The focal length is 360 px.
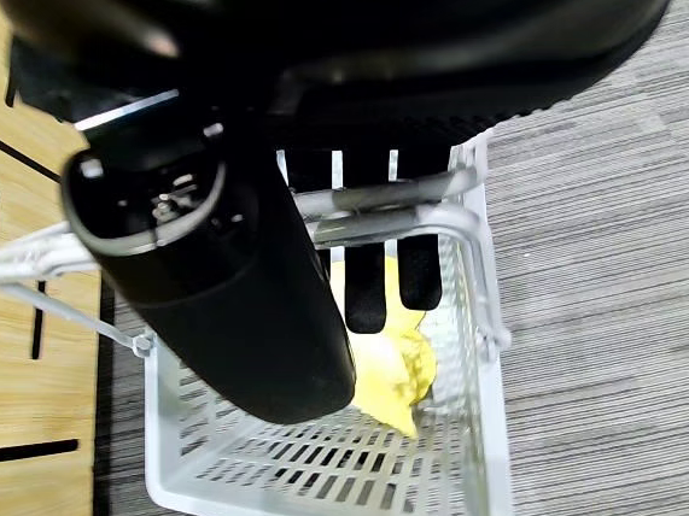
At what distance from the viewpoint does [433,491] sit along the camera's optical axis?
0.261 m

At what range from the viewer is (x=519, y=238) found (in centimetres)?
64.3

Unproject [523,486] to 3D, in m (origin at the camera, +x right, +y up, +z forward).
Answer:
(0.253, -0.325, 0.511)

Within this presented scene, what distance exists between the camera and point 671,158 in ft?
2.111

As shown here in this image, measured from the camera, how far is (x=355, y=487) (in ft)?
0.904

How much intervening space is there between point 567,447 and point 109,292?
825 mm

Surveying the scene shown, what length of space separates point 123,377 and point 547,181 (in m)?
0.871

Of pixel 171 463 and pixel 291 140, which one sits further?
pixel 171 463

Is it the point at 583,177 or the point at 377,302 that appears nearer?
the point at 377,302

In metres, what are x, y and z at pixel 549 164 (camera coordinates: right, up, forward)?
(0.384, 0.175, 0.684)

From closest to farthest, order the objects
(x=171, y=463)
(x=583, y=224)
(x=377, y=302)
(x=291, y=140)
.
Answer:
(x=291, y=140) < (x=377, y=302) < (x=171, y=463) < (x=583, y=224)

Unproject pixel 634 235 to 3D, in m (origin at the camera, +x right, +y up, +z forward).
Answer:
(0.483, 0.037, 0.608)

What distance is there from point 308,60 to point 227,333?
0.149 feet

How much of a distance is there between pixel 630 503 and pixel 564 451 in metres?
0.096

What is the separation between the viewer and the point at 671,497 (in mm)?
474

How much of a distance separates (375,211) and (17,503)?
61.5 centimetres

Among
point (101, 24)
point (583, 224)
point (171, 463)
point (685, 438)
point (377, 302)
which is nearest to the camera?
point (101, 24)

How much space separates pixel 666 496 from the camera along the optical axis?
475 mm

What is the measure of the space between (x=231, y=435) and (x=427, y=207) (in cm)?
32.6

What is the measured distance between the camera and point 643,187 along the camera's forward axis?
63.5 centimetres

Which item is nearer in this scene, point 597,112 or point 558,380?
point 558,380

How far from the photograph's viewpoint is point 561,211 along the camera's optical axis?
0.646 m

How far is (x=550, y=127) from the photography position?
28.03 inches
